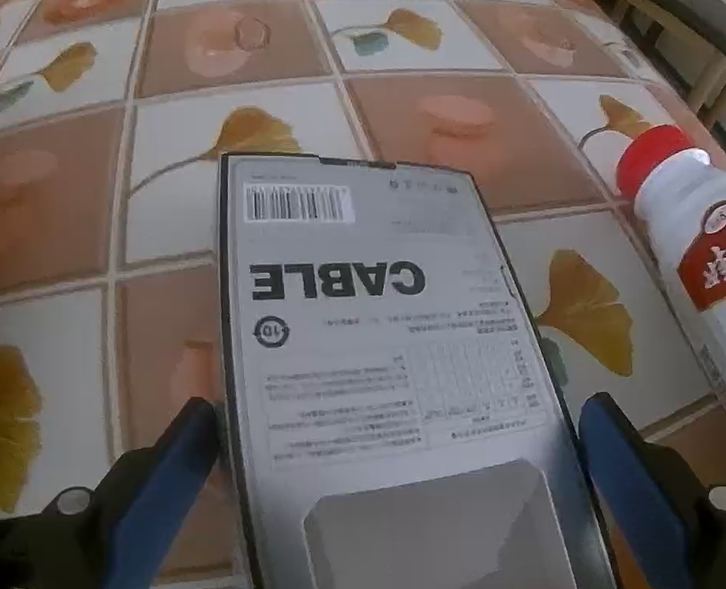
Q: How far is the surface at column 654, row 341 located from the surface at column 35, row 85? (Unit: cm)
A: About 31.1 centimeters.
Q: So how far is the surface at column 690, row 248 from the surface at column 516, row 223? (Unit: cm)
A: About 6.7 centimeters.
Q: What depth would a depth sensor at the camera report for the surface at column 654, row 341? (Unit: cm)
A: About 15.4 centimeters.
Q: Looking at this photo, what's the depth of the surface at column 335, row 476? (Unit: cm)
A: About 9.2 centimeters.
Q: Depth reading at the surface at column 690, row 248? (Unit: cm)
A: About 13.9 centimeters.
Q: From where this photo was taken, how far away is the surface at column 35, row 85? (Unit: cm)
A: About 19.6 centimeters.
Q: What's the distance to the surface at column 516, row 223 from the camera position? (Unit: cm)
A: About 17.6 centimeters.
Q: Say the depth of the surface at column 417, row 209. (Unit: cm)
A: About 13.2 centimeters.
